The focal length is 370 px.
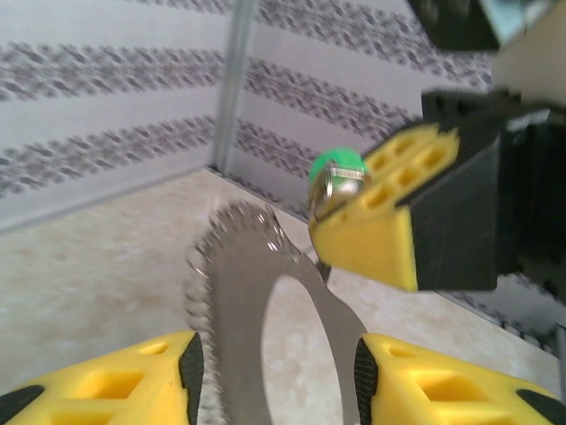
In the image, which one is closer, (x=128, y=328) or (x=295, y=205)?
(x=128, y=328)

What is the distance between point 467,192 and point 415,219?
19 mm

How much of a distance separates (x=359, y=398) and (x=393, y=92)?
24.47 inches

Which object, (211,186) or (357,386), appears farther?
(211,186)

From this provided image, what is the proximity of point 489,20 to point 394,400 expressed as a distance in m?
0.115

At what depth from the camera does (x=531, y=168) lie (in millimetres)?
128

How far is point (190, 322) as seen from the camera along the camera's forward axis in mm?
439

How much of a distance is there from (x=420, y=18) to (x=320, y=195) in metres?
0.077

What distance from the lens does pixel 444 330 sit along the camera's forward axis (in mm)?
533

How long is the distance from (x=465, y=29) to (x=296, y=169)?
0.663m

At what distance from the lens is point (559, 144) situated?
123 millimetres

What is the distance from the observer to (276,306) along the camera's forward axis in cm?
49.7

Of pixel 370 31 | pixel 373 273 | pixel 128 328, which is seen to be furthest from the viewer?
pixel 370 31

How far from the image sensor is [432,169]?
0.127m

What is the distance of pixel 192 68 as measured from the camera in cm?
69.9

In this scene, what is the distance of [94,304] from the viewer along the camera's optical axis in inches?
16.92

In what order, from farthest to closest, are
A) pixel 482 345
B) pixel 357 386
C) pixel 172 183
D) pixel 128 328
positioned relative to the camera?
pixel 172 183 > pixel 482 345 > pixel 128 328 > pixel 357 386

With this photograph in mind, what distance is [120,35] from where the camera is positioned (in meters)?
0.551

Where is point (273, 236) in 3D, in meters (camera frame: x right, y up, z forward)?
(-0.004, -0.010, 0.158)

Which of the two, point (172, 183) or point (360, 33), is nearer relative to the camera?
point (360, 33)

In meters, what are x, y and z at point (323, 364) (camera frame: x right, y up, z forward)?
(0.047, -0.180, 0.433)

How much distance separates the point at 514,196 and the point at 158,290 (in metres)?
0.431

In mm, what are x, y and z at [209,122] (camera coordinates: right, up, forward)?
(-163, 198, 809)
